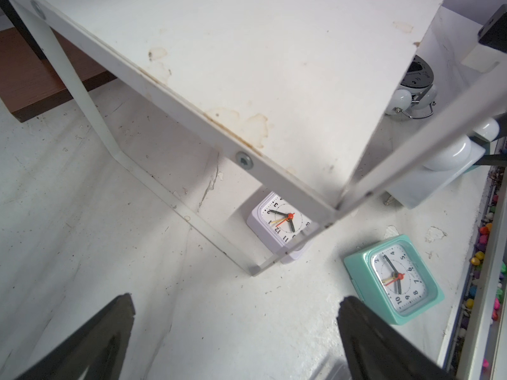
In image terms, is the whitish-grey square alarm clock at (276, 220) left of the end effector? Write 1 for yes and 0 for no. 0
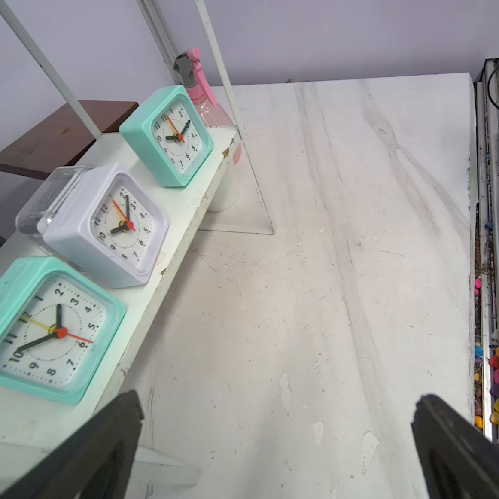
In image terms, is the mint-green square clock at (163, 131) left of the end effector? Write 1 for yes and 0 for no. 1
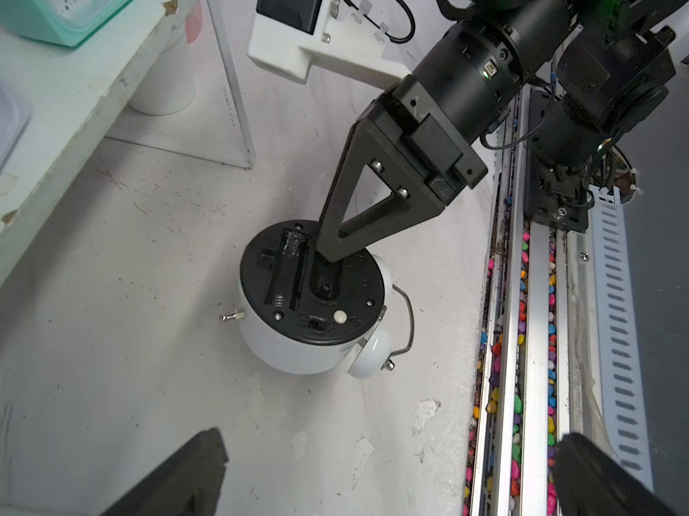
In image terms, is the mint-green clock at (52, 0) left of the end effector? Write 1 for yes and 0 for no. 1
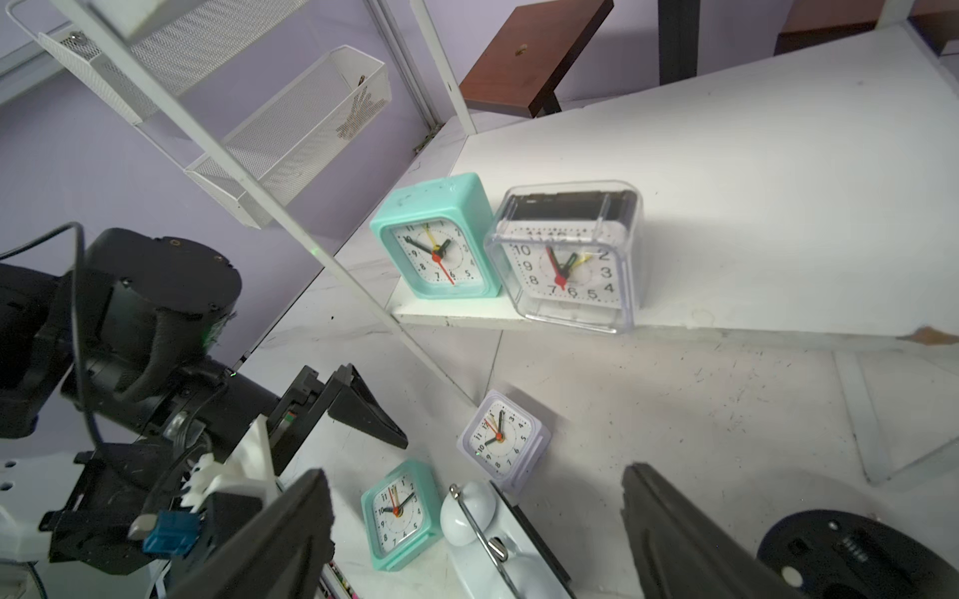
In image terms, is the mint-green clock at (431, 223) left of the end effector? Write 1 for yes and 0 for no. 1
